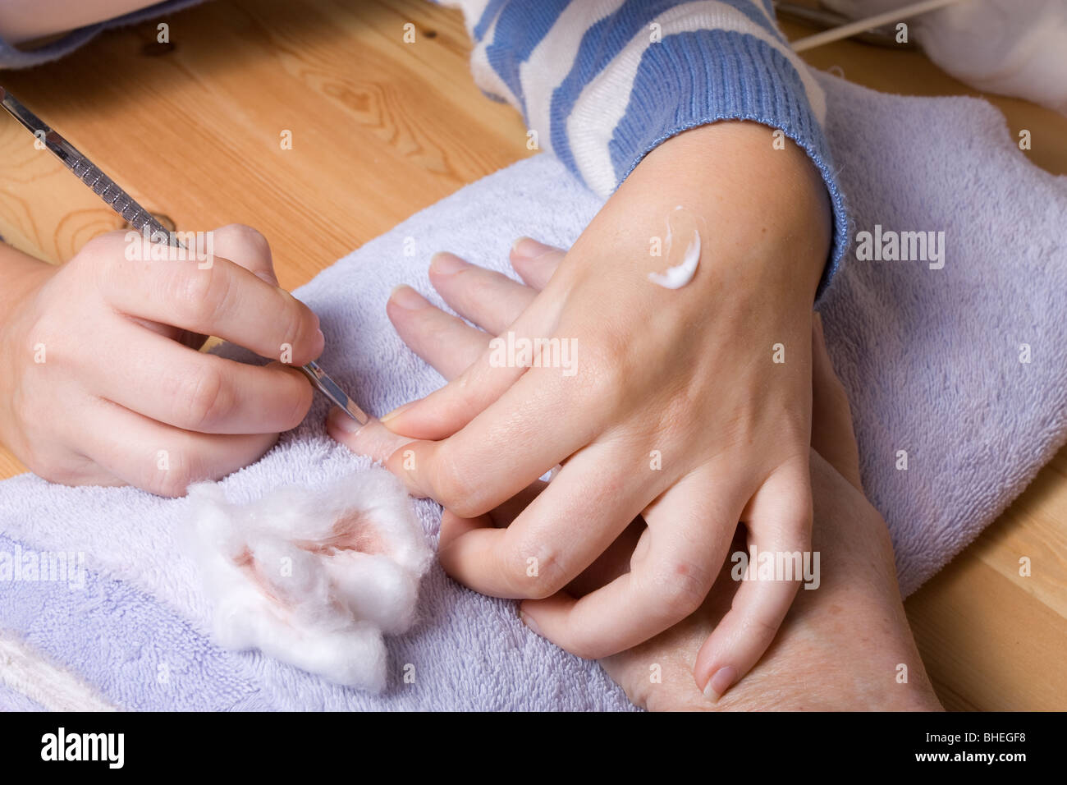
(1) Of the blue ribbed cuff and the cotton wool ball, is the latter farther from the camera?
Solution: No.
(2) Please tell me the depth of the spot at x=705, y=396 as seen from the camera. Answer in cm. Round it.
Solution: ~35 centimeters.
(3) Which one is farther, camera-wise: the spot at x=193, y=193 or the spot at x=635, y=433?
Solution: The spot at x=193, y=193.
